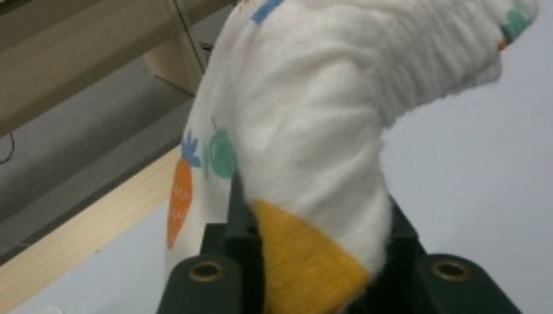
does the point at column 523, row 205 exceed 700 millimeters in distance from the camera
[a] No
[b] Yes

[a]

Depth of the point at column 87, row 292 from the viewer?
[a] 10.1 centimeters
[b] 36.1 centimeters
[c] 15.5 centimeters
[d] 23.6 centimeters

[b]

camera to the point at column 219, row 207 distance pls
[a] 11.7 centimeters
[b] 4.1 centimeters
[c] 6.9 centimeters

[a]

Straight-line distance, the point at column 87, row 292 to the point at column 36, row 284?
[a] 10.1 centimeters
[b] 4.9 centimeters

[a]

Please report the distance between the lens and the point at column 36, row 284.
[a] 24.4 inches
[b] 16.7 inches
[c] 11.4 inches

[b]

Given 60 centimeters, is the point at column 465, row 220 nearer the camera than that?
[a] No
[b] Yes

[b]

